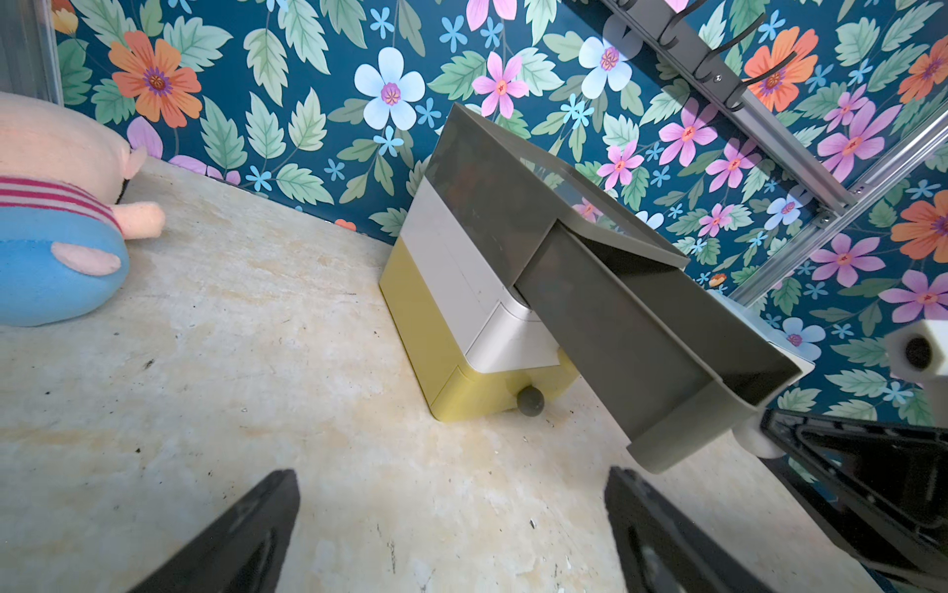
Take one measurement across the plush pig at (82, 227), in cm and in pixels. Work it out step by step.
True span ≈ 14.6 cm
Endpoints: (82, 114), (82, 314)
Span in pixels = 314 − 114 = 200 px
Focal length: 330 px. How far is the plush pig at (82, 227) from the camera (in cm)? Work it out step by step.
Depth = focal length × true span ÷ span in pixels = 330 × 14.6 ÷ 200 = 24.1 cm
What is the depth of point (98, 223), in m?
0.222
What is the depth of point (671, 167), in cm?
57.5
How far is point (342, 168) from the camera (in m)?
0.475
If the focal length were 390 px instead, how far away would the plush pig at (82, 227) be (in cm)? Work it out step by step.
Depth = focal length × true span ÷ span in pixels = 390 × 14.6 ÷ 200 = 28.5 cm
